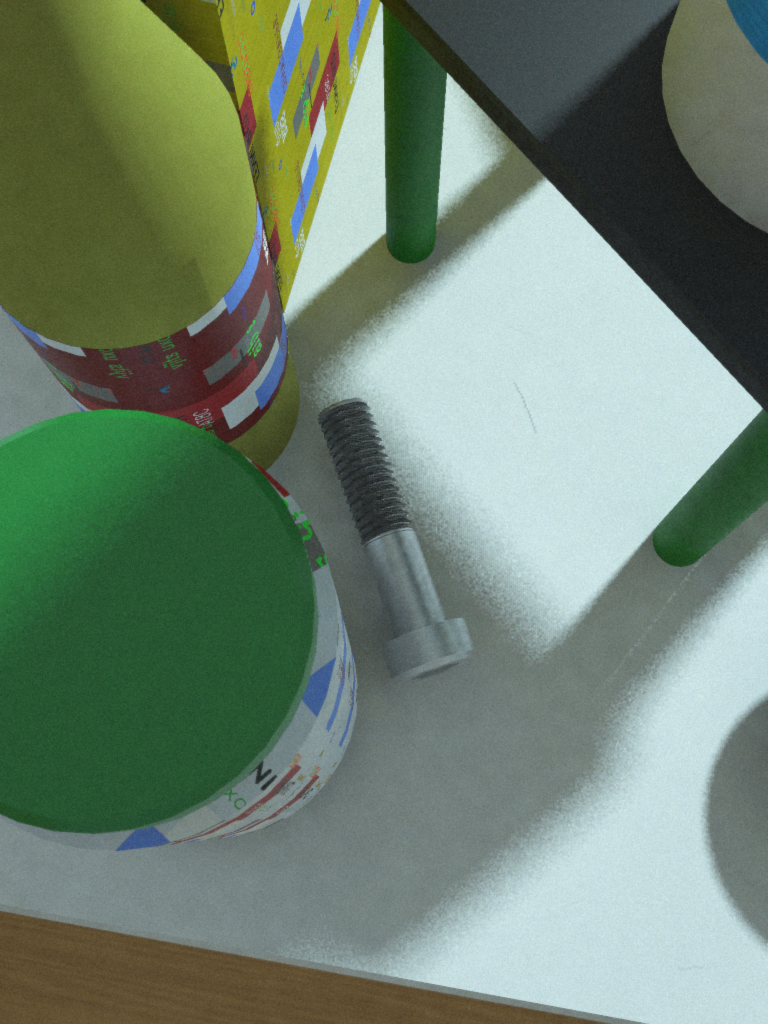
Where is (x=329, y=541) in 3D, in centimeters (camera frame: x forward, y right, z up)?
(34.9, -1.6, -0.9)

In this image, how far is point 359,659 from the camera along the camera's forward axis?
340 millimetres

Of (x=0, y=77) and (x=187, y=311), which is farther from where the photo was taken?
(x=187, y=311)

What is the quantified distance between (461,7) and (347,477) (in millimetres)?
133

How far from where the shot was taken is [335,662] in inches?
8.49

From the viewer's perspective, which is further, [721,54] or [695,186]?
[695,186]

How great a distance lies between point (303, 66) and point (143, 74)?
4.93 inches

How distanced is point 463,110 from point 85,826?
27.5 cm

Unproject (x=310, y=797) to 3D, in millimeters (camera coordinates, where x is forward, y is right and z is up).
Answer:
(317, -20, -76)

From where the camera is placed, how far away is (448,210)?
375mm

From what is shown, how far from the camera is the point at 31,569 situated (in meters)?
0.199

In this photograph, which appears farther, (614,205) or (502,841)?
(502,841)

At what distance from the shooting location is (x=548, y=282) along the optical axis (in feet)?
1.210

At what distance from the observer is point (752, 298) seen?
0.755ft

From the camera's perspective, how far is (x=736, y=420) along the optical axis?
14.06 inches

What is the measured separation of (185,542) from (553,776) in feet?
0.555

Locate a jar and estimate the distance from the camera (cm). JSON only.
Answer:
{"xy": [160, 637], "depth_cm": 19.6}

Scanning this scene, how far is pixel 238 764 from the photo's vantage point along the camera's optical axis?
19.1cm
